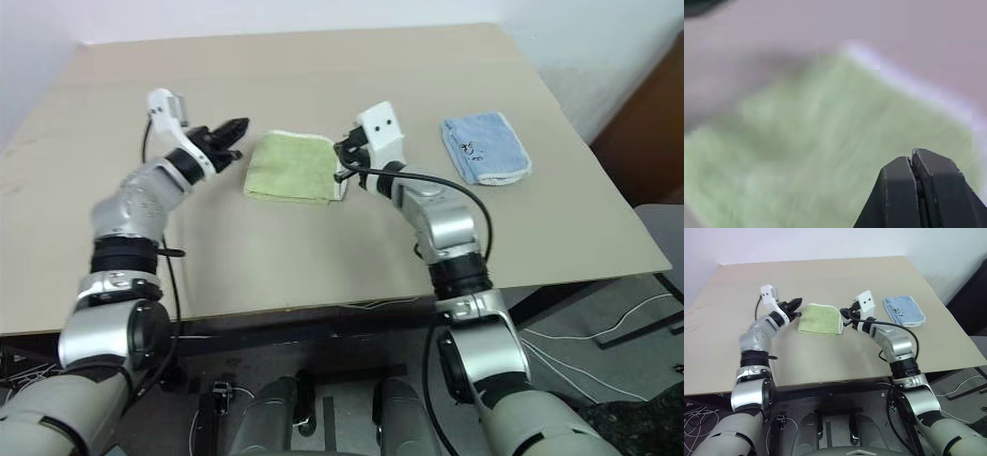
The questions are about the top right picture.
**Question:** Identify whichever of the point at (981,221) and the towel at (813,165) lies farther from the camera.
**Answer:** The towel at (813,165).

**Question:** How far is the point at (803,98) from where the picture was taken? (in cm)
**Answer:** Around 24.4 cm.

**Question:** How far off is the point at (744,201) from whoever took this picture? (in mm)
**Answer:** Around 185 mm.

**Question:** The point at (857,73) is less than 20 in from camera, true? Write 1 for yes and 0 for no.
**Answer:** 1

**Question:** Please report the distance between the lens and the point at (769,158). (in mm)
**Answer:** Around 205 mm.

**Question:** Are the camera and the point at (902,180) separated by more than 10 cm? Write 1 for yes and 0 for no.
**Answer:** 0

